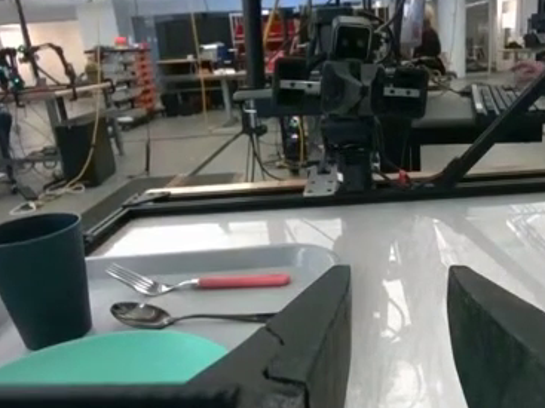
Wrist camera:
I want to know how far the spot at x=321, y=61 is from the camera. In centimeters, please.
It's about 55.1cm away.
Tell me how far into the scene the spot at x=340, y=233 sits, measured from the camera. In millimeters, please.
The depth is 576mm.
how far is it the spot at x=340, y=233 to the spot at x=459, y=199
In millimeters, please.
Somewhere around 182mm.
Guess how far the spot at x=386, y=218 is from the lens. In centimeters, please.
It's about 59.8cm away.
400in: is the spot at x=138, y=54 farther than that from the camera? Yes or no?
No
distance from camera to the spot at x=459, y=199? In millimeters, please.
It's about 623mm away.
